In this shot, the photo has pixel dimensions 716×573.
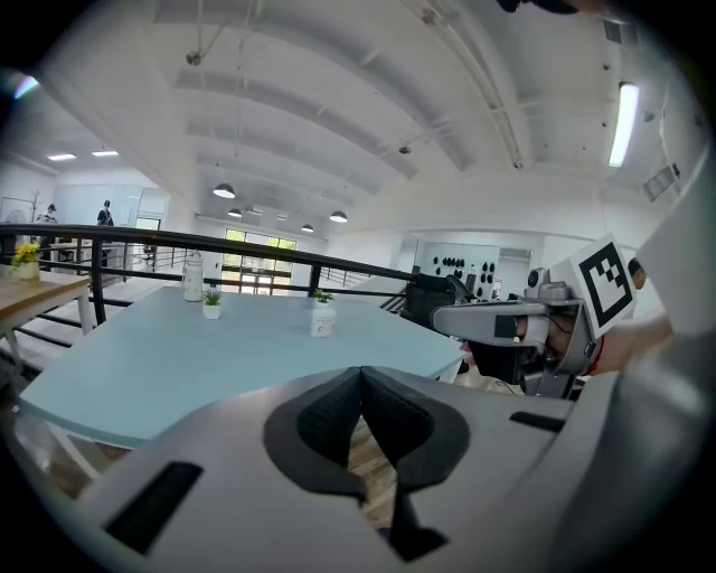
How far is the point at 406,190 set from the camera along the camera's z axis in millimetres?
4250

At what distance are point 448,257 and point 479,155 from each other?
3.264 meters

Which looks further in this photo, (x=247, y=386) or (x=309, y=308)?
(x=309, y=308)

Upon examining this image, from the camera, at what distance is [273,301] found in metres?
0.776

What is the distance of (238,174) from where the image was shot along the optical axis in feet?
13.116

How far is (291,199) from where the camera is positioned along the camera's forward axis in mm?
5771

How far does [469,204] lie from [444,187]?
792 millimetres

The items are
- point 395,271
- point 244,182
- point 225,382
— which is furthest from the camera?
point 244,182

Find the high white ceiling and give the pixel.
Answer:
(337, 111)

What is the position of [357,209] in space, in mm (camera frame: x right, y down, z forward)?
(-47, -2692, 5715)

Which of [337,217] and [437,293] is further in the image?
[337,217]

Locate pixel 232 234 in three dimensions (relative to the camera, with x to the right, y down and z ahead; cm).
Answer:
(-504.3, -203.0, 567.0)

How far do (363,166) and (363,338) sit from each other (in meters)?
4.880

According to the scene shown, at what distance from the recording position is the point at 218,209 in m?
4.916

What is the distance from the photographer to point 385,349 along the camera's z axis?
0.509m

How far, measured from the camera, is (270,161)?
3.801 meters

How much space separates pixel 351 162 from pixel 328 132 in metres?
1.142

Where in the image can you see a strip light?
[621, 123]

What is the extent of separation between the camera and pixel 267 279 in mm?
6484
